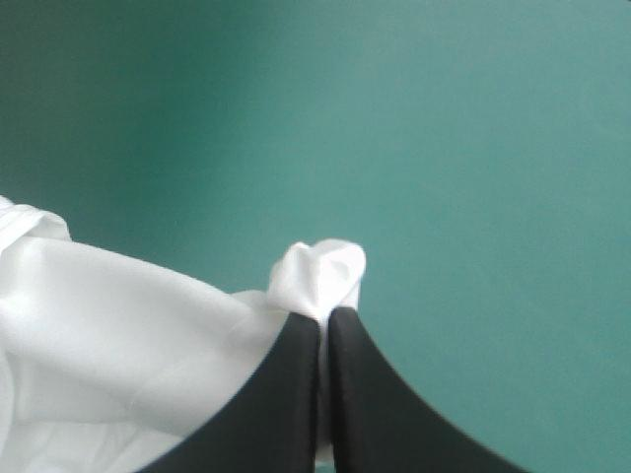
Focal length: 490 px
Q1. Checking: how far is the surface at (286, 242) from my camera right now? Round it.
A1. The z-distance from the camera to the surface at (286, 242) is 35 centimetres.

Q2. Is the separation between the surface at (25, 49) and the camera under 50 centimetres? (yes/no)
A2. Yes

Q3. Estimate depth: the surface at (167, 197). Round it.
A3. The distance between the camera and the surface at (167, 197) comes out to 35 centimetres.

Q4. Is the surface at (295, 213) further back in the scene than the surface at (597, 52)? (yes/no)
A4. No

